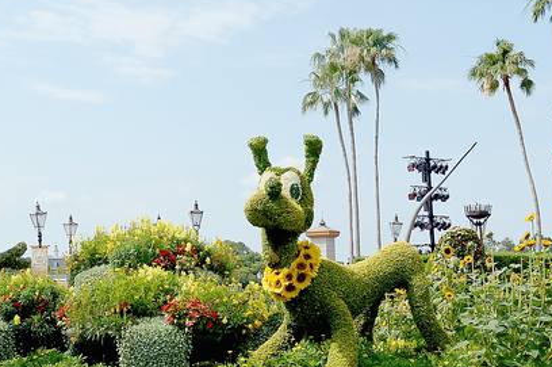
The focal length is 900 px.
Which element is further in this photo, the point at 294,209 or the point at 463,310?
the point at 463,310

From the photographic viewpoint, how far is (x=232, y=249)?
47.1ft

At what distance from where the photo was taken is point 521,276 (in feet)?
39.6

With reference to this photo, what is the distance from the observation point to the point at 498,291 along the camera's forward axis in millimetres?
11403

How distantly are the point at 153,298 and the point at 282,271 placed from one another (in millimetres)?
2122

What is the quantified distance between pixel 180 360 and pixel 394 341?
3151 mm

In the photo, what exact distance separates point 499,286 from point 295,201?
3.00m

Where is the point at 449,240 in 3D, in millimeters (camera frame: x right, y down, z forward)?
(4960, 1678, 27352)

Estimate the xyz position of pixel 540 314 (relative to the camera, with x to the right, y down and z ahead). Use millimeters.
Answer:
(2901, 1474, 10607)

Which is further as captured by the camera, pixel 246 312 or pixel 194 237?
pixel 194 237

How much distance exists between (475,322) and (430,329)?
78 centimetres

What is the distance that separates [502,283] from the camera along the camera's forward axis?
467 inches

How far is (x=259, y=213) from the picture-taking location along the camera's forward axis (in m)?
10.0

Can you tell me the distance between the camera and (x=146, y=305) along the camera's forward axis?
11.5 meters

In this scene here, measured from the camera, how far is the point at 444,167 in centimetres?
3410

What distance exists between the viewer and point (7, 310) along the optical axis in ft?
39.6

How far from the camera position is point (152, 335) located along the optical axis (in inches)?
418

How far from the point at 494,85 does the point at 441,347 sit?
34.5 metres

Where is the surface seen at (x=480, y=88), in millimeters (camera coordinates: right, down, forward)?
(9383, -4371, 44439)

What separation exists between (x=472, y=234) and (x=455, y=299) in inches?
604
